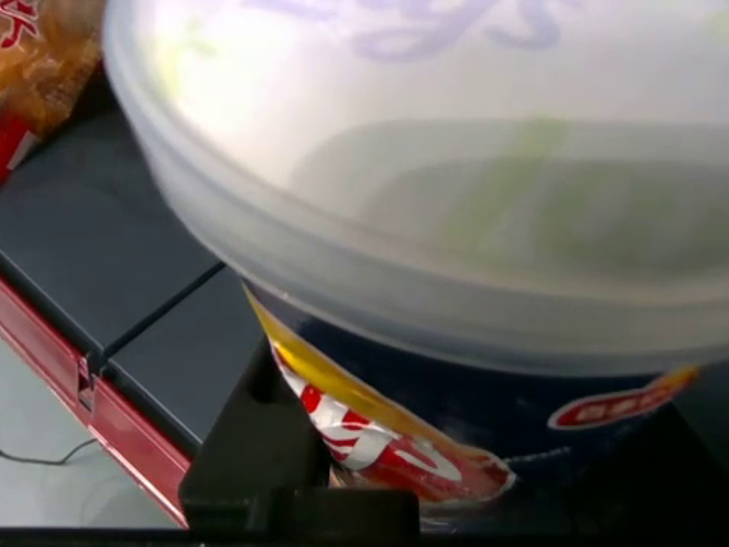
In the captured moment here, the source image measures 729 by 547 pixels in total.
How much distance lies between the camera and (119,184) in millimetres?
375

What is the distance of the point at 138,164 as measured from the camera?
387 mm

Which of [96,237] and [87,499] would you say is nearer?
[96,237]

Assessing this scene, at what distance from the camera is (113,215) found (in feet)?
1.173

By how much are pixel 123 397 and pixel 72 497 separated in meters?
1.028

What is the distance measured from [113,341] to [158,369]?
1.47 inches

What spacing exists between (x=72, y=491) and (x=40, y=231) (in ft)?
3.220

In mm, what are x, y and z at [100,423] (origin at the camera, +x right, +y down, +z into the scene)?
(-144, 82, 283)

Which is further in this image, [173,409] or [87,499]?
[87,499]

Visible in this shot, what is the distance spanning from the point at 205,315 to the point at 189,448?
0.080 metres

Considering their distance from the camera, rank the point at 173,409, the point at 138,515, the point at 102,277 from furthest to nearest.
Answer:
1. the point at 138,515
2. the point at 102,277
3. the point at 173,409

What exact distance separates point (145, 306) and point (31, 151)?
0.580 ft

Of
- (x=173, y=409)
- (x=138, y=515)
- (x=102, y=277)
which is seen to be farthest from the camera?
(x=138, y=515)

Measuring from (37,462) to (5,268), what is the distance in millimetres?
1019

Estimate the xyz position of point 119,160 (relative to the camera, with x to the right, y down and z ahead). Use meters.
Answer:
(-0.184, -0.085, 0.389)

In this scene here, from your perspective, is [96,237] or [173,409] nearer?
[173,409]

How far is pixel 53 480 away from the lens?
1107 millimetres

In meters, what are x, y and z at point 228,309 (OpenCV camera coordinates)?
(-0.081, 0.022, 0.309)

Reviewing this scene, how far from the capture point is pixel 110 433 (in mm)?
280

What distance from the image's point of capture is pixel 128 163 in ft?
1.271

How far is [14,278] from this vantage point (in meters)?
0.327

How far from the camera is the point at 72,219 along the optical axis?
35.3 cm

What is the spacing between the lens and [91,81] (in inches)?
17.29
